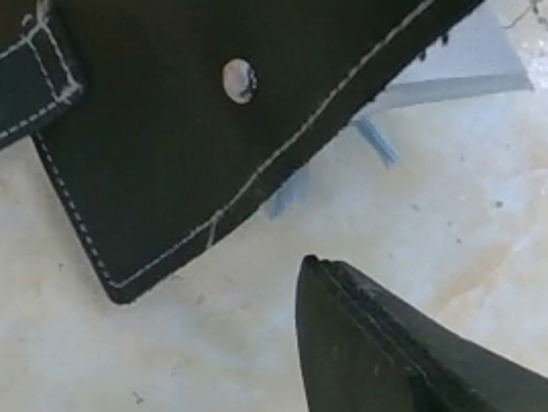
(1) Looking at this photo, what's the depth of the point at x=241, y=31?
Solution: 12.7 cm
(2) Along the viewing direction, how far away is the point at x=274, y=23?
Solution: 12.1 cm
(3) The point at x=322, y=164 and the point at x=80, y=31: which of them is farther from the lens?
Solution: the point at x=322, y=164
